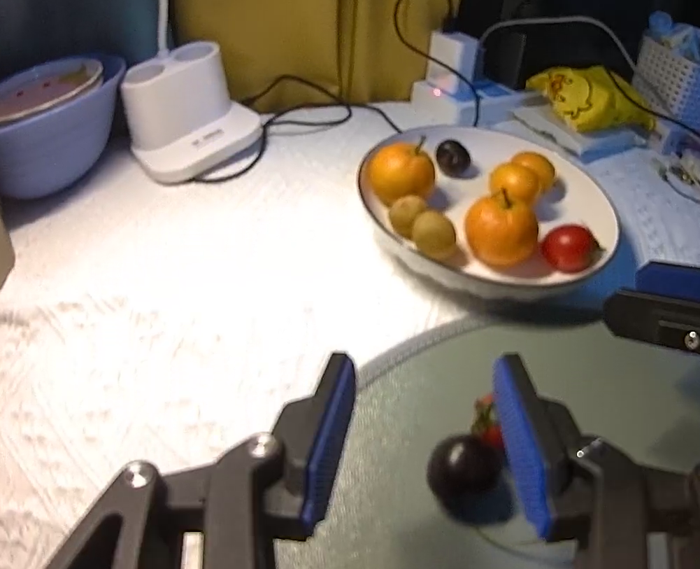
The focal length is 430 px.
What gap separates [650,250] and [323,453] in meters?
0.301

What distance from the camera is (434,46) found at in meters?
0.369

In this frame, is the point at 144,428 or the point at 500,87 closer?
the point at 144,428

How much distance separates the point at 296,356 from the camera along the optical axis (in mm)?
205

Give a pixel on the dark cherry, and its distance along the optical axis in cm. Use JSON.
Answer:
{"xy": [466, 467], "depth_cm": 14.2}

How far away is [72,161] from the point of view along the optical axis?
0.269m

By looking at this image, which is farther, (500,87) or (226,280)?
(500,87)

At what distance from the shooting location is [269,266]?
0.247 meters

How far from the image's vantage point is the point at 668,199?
316 millimetres

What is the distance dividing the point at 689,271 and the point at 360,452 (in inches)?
6.25

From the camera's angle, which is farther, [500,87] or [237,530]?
[500,87]

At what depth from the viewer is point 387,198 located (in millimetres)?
265

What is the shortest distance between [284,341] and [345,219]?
0.340ft

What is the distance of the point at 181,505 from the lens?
7.0cm

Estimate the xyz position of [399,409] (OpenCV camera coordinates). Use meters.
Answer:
(0.021, 0.056, 0.185)

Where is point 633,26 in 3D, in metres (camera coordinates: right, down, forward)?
(0.422, -0.401, 0.465)

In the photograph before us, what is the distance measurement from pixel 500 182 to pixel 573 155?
0.153 metres

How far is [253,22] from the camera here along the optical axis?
12.55 inches
